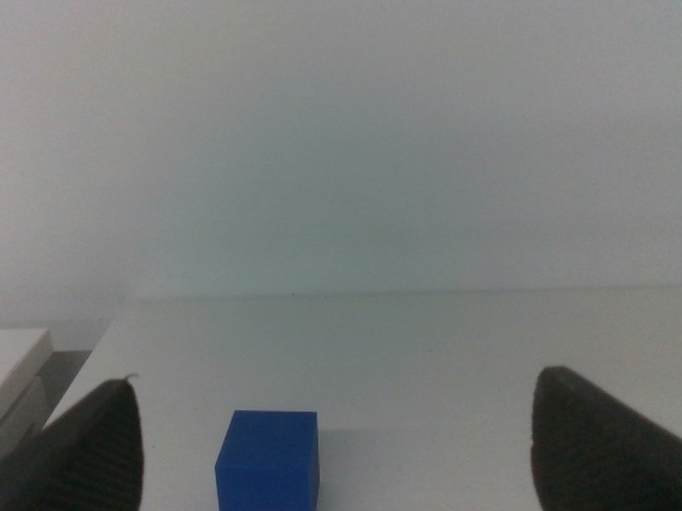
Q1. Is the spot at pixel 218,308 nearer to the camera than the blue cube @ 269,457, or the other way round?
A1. blue cube @ 269,457

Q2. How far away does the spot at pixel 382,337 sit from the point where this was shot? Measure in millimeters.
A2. 565

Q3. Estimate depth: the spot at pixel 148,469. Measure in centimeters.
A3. 41

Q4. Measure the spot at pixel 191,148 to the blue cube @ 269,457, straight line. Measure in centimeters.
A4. 34

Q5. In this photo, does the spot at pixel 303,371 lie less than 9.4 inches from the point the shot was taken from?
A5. no

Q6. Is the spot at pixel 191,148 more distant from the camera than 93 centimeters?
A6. no

